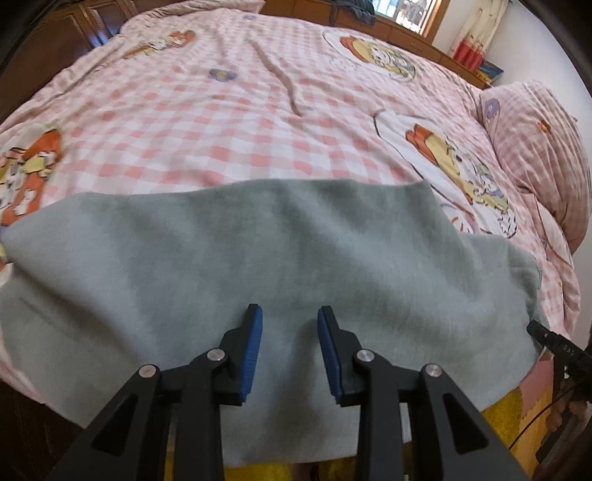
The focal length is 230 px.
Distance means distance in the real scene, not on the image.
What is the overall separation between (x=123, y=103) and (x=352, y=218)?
0.34 m

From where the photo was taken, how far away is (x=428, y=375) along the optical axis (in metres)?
0.06

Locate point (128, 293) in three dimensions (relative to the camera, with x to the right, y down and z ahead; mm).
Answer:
(-96, 29, 103)

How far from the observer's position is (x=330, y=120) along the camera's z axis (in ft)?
0.84

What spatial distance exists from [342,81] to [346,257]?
0.40 meters

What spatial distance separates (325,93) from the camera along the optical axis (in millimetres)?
327

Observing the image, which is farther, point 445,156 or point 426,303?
point 445,156

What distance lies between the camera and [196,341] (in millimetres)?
104

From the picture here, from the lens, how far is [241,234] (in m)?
0.14

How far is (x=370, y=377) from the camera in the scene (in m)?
0.06

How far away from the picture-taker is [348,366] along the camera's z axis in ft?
0.24

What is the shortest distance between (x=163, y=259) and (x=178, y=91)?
285 millimetres

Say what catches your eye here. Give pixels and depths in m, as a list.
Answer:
- pink-and-white checked quilt (241, 121): 0.222 m

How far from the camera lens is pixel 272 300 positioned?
12.4 centimetres

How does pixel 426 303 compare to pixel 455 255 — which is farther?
pixel 455 255

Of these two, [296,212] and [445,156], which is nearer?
[296,212]

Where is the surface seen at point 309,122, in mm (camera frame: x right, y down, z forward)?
(17, -141, 249)

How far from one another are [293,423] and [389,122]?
15.66 inches
